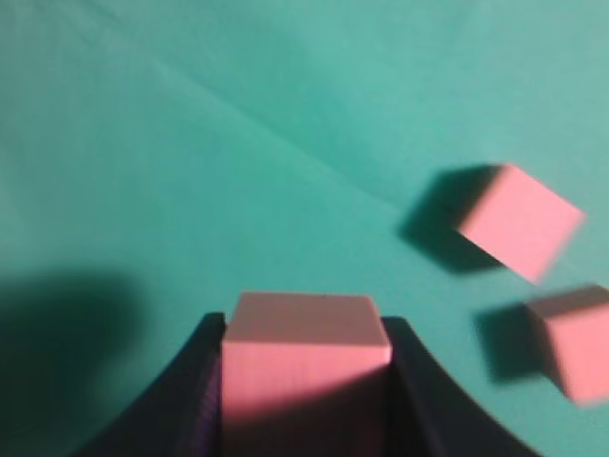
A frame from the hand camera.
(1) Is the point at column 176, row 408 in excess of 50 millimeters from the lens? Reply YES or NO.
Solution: YES.
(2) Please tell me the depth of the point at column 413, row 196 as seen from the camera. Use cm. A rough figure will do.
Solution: 22 centimeters.
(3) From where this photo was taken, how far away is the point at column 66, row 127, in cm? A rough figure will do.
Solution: 23 centimeters.
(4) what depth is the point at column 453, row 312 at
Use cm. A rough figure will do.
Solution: 23 centimeters.
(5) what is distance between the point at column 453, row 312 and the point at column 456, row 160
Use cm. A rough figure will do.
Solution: 6 centimeters.
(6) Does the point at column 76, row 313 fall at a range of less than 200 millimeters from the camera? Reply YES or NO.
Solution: NO.
